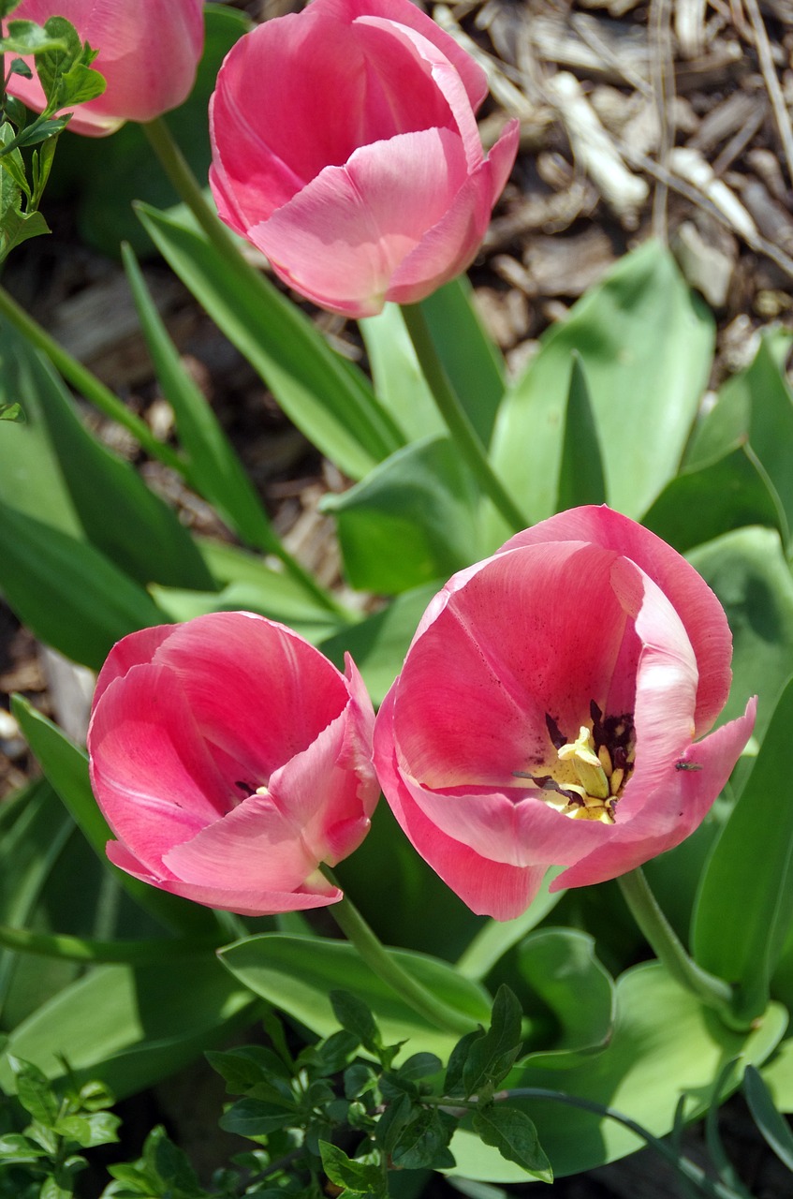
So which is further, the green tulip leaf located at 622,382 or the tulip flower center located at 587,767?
The green tulip leaf.
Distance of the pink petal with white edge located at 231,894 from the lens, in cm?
About 24.5 cm.
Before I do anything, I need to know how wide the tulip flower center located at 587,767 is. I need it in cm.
About 1.9 cm.
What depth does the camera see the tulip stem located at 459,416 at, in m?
About 0.337 m.
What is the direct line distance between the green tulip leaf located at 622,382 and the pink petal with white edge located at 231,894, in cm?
About 21.4 cm.
